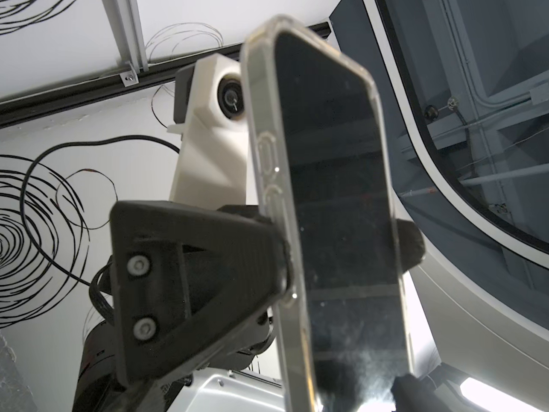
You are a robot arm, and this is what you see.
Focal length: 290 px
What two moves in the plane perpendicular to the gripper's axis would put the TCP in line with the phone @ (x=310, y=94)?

right by 1.0 cm; up by 8.2 cm

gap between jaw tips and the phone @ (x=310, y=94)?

8.7 cm

